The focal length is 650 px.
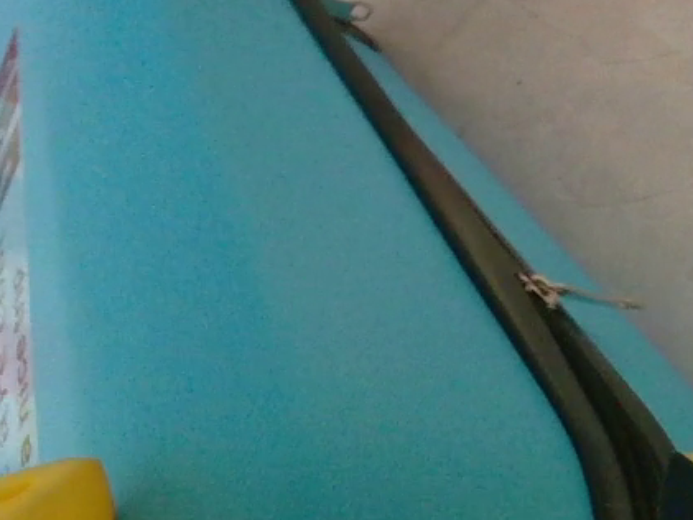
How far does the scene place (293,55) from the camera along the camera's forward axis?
0.215 meters

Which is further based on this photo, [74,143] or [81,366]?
[74,143]

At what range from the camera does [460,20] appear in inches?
14.86

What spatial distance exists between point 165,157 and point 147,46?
44 millimetres

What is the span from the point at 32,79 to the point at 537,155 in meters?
0.221

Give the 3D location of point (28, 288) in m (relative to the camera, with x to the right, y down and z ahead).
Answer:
(-0.071, 0.006, 0.148)

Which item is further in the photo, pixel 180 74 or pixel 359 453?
pixel 180 74

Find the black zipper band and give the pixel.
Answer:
[468, 244]

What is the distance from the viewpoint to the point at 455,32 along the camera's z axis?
0.378 m

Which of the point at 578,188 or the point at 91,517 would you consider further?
the point at 578,188

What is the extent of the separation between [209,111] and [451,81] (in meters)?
0.235

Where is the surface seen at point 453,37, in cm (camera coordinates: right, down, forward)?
(6.4, -13.3, 37.8)

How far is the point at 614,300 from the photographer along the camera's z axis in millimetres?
256

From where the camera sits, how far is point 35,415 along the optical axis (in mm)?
129

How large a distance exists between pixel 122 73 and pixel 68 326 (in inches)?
2.96

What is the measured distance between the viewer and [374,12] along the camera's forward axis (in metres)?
0.451

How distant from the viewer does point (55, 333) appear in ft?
0.433

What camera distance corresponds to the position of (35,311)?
5.58 inches
